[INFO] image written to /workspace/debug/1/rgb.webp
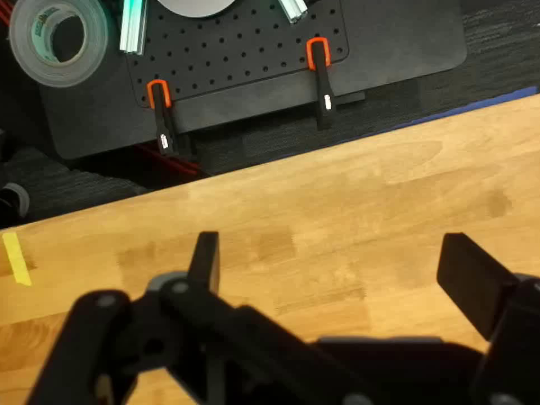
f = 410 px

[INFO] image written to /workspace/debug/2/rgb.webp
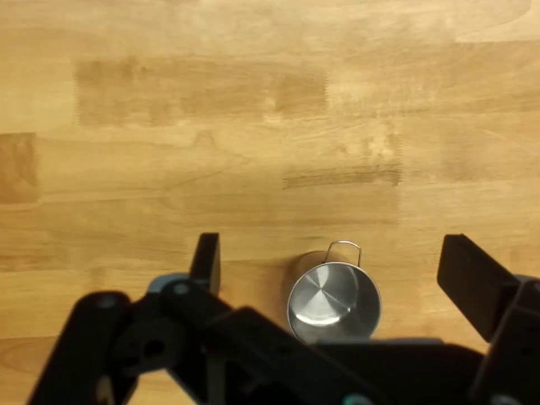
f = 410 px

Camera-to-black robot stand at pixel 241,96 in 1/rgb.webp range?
It's 621 mm away.
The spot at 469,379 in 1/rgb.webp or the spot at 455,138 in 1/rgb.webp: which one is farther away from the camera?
The spot at 455,138 in 1/rgb.webp sits farther back.
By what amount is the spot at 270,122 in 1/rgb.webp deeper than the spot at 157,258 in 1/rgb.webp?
The spot at 270,122 in 1/rgb.webp is farther by 790 mm.
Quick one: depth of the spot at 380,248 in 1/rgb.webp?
Somewhere near 588 mm.
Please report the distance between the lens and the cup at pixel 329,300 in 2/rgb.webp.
About 476 mm.
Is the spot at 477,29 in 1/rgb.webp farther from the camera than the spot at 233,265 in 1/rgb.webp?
Yes.
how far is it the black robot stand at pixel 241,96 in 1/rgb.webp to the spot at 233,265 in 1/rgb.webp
The distance is about 253 mm.
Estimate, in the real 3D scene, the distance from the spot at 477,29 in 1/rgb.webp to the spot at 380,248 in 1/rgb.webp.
They're about 1085 mm apart.
